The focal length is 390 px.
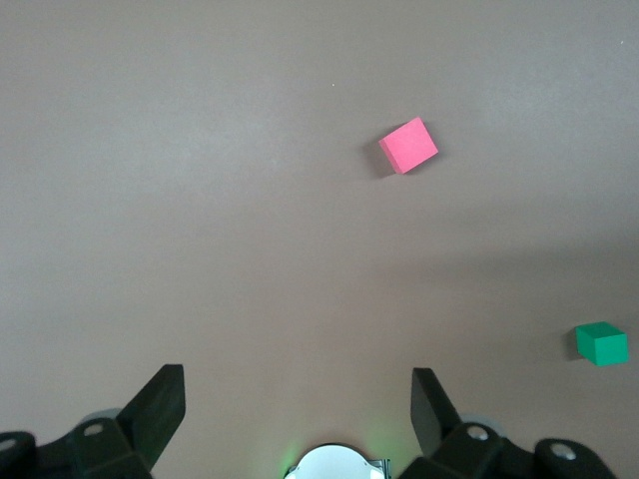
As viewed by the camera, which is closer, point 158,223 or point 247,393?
point 158,223

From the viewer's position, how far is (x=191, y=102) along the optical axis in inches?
24.36

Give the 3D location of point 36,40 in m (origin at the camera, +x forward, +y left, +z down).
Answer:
(0.610, 0.454, -0.323)

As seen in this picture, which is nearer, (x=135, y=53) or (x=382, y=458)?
(x=135, y=53)

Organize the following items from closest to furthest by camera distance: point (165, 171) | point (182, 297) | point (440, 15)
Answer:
point (440, 15), point (165, 171), point (182, 297)

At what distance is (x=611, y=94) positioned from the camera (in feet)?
1.933

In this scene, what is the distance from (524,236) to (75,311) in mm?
799

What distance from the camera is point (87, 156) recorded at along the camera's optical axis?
64.3 centimetres

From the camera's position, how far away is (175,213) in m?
0.656

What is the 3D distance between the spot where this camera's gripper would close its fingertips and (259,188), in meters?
0.510

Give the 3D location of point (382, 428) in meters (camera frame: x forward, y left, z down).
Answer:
(0.717, -0.112, 0.344)

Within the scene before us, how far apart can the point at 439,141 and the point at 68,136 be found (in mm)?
610

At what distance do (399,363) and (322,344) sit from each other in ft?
0.465

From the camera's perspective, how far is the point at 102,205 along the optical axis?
65.8cm

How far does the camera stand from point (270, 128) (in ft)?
2.040

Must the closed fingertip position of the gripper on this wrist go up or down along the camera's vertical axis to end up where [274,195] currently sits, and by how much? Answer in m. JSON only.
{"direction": "up", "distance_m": 0.143}

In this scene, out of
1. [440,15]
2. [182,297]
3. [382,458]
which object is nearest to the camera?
[440,15]

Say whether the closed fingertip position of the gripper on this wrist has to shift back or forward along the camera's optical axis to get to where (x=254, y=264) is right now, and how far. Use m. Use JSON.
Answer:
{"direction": "forward", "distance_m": 0.503}

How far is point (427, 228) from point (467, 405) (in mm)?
339

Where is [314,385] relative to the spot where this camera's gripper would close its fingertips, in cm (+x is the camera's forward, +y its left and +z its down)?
(54.2, 0.5, 19.7)

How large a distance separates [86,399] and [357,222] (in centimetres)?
61.5

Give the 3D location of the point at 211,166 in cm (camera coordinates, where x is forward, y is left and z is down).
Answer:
(63.8, 18.4, -12.8)

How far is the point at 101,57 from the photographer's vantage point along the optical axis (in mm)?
611

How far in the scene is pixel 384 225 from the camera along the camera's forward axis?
2.113 ft

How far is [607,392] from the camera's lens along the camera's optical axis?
684 mm

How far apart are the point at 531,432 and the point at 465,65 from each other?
2.145 ft
